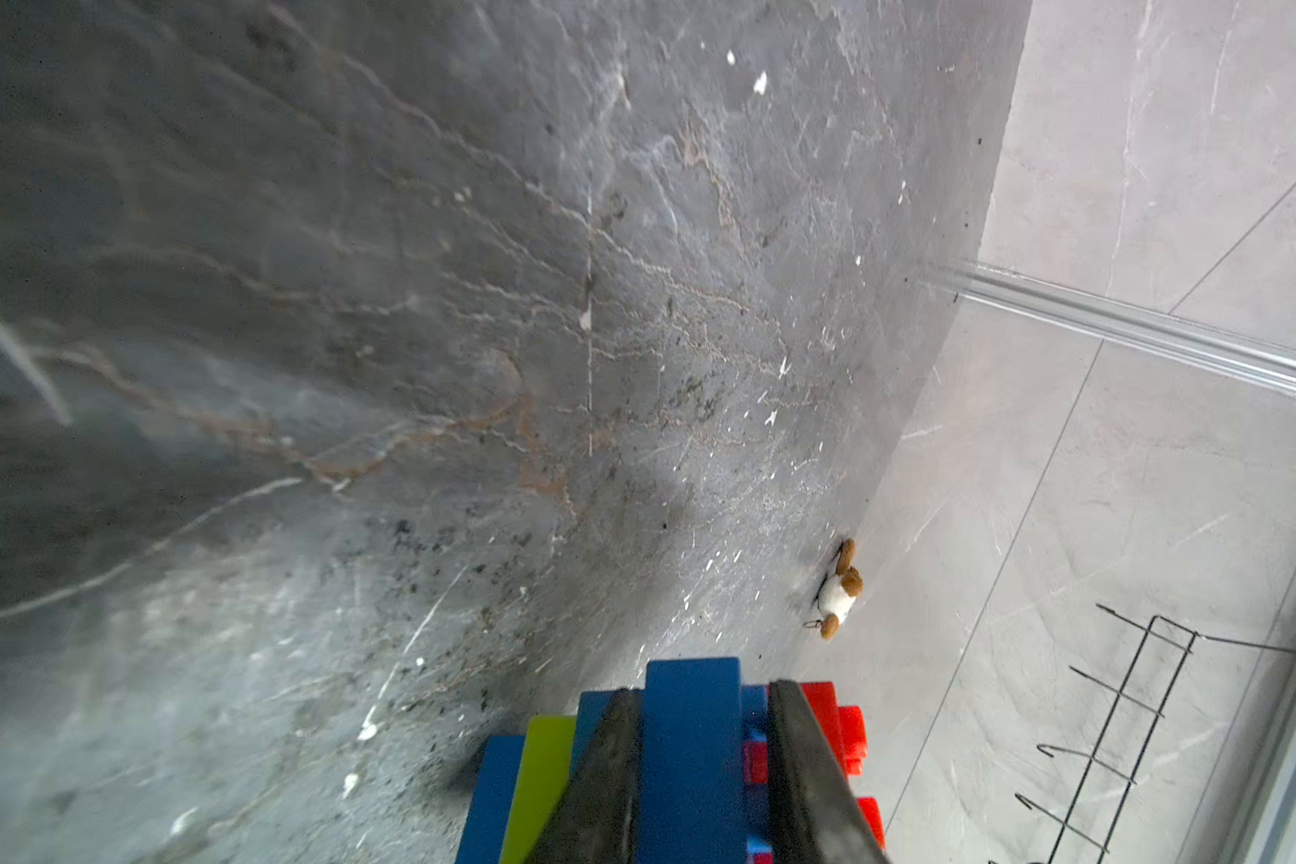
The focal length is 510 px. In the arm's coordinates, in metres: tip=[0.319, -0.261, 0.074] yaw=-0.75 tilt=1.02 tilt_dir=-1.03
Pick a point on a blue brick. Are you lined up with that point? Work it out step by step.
Blue brick: at (692, 752)
Spot straight below the gripper: (704, 719)
Offset right in the image ≈ -0.008 m
Offset up in the image ≈ 0.004 m
Image right, in the arm's axes = (cos(yaw), sin(yaw)) = (cos(-0.75), sin(-0.75)) = (0.732, -0.682)
Image up, in the arm's axes = (-sin(yaw), cos(yaw)) = (0.682, 0.732)
Move = offset right × image right + offset up × image up = -0.008 × (0.732, -0.682) + 0.004 × (0.682, 0.732) = (-0.003, 0.008) m
New position = tip + move = (0.319, -0.261) + (-0.003, 0.008) = (0.316, -0.253) m
Distance to move = √((-0.003)² + 0.008²) = 0.009 m
Lined up (within 0.02 m)? 0.009 < 0.02, so yes
